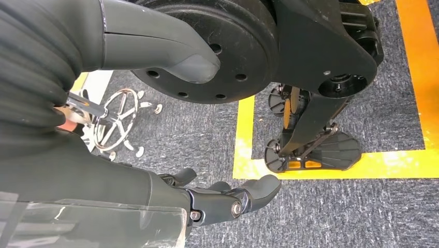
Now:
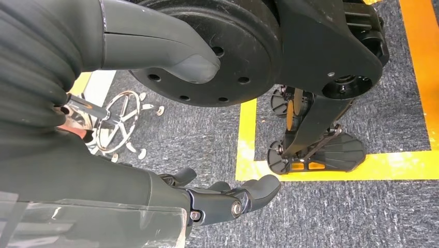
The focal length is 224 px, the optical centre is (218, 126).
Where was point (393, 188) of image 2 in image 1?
[387, 187]
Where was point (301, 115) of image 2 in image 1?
[298, 114]
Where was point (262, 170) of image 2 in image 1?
[259, 168]
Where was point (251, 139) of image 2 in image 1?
[248, 138]
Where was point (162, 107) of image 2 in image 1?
[160, 105]
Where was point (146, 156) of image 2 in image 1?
[143, 154]
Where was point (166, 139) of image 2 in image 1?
[164, 137]
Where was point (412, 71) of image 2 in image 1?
[408, 71]
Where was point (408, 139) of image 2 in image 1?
[403, 138]
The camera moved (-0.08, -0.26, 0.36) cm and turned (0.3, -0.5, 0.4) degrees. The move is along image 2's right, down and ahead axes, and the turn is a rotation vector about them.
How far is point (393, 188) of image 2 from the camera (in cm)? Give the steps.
In image 1: (387, 187)
Lens distortion: small
Corrected for the turn = (387, 187) rotated by (-0.3, 0.5, -0.4) degrees = (391, 187)
Parallax in x = 391 - 393 = -2 px, too small to triangulate
Depth by eye ≈ 54.7 cm
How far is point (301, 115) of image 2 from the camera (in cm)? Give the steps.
In image 1: (298, 114)
Lens distortion: small
Corrected for the turn = (298, 114) rotated by (-0.3, 0.5, -0.4) degrees = (300, 115)
Parallax in x = 300 - 301 = -1 px, too small to triangulate
Depth by eye ≈ 39.5 cm
